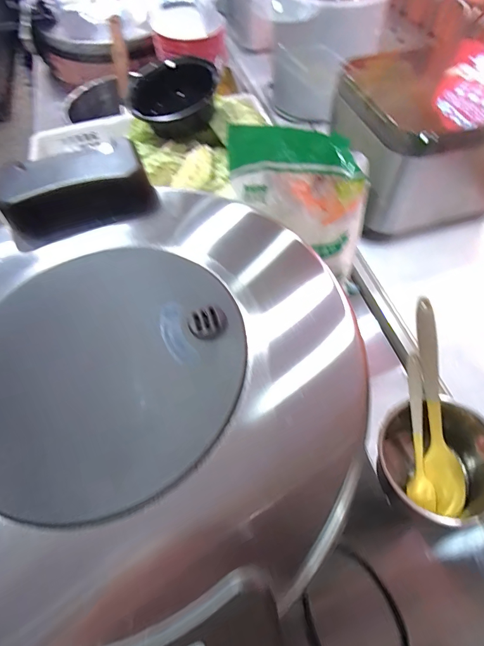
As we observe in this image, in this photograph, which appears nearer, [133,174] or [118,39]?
[133,174]

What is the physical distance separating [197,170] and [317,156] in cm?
20.8

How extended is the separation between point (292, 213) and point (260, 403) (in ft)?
1.20

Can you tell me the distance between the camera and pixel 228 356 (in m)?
0.26

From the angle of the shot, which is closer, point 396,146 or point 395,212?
point 396,146

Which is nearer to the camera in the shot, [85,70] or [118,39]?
[118,39]

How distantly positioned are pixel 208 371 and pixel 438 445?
0.33 meters

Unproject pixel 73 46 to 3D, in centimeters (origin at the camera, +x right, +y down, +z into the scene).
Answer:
(-49.9, -82.3, 107.3)

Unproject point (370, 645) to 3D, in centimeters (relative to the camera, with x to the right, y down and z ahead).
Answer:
(24.7, 61.5, 68.5)

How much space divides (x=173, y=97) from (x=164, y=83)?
0.098 ft

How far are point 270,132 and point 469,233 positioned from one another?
537 millimetres

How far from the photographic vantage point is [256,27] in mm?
1097

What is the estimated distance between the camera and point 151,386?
25.8 cm

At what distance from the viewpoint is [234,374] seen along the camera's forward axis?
10.06 inches

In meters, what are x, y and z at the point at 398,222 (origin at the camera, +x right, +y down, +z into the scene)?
(0.306, -0.196, 0.674)

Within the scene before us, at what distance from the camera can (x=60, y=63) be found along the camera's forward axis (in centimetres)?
112.7

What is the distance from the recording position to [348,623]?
2.362ft

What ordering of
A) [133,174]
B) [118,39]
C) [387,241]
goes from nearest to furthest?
[133,174] → [387,241] → [118,39]

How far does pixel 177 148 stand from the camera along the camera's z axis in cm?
63.8

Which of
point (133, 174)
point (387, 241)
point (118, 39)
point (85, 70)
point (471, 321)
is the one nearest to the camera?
point (133, 174)

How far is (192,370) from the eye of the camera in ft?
0.86

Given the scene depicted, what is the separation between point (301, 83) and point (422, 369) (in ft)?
2.96

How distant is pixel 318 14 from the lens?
0.97m
